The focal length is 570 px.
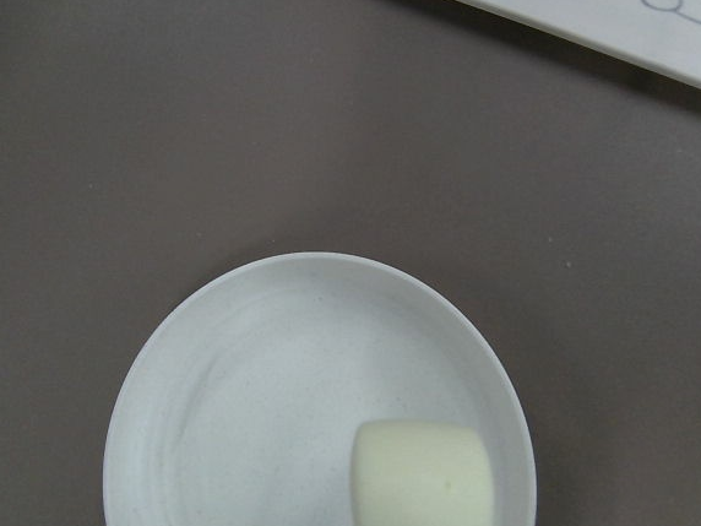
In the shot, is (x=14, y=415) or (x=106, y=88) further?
(x=106, y=88)

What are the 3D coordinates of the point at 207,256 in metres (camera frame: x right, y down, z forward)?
(-0.078, -0.003, 0.311)

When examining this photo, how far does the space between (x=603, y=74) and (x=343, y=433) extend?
0.718 ft

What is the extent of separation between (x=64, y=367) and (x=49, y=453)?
4.6cm

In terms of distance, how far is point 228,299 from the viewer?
279 millimetres

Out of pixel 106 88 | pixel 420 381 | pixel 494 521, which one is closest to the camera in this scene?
pixel 494 521

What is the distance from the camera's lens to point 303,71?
320 millimetres

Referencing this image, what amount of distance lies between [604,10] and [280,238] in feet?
0.668

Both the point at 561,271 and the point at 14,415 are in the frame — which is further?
the point at 14,415

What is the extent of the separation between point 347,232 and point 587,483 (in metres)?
0.164

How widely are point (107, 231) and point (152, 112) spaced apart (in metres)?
0.075

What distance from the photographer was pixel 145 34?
0.350 m

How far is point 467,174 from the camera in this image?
11.30 inches

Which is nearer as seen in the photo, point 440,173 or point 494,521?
point 494,521

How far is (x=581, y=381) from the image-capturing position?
10.16 inches

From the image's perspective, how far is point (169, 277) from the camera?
31.4 centimetres

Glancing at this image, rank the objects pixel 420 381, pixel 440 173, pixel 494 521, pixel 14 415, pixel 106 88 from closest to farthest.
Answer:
pixel 494 521, pixel 420 381, pixel 440 173, pixel 14 415, pixel 106 88

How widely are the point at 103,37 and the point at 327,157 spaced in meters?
0.172

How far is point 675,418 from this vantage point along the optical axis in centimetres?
24.7

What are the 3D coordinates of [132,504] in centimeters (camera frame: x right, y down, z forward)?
(-10.3, 11.4, 26.9)

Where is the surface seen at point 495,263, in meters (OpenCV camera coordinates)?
(0.071, 0.000, 0.276)

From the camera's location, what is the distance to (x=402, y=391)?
0.880 feet

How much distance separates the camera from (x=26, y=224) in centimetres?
34.3
